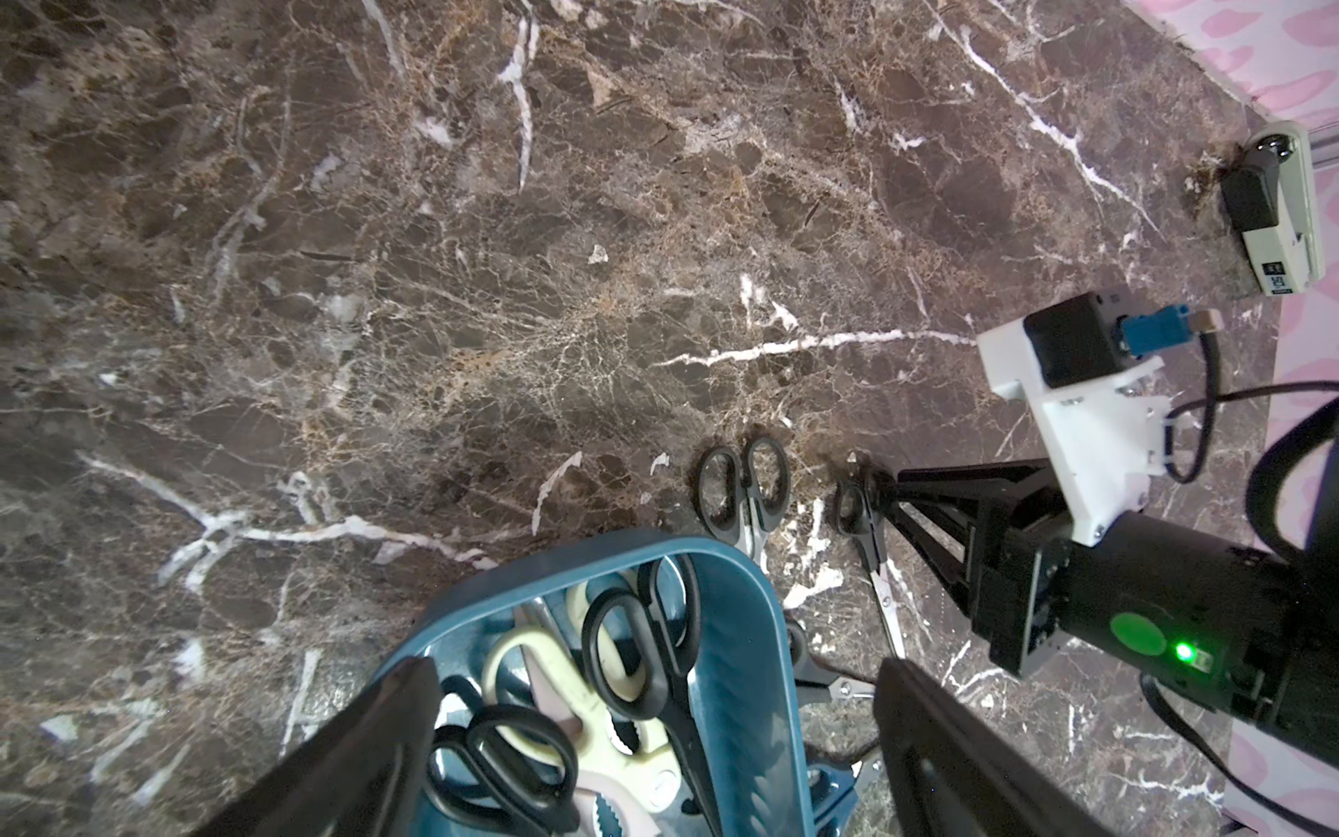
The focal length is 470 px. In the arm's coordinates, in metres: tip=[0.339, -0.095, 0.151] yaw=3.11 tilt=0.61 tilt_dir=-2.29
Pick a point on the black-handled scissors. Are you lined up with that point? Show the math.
Black-handled scissors: pixel (667, 655)
Where the gripper would land if it went straight down: (570, 572)
Offset right in the image ≈ 0.056 m
Offset up in the image ≈ -0.056 m
Image right, in the arm's axes = (cos(yaw), sin(yaw)) = (cos(3.11), sin(3.11)) = (-1.000, 0.032)
Image up, in the arm's axes = (-sin(yaw), cos(yaw)) = (-0.032, -1.000)
Move = offset right × image right + offset up × image up = 0.056 × (-1.000, 0.032) + (-0.056) × (-0.032, -1.000) = (-0.054, 0.058) m
Target = tip + move = (0.339, -0.095) + (-0.054, 0.058) = (0.285, -0.037) m
Distance to move = √((-0.054)² + 0.058²) = 0.079 m
Lined up (within 0.02 m)? 0.079 ≥ 0.02, so no
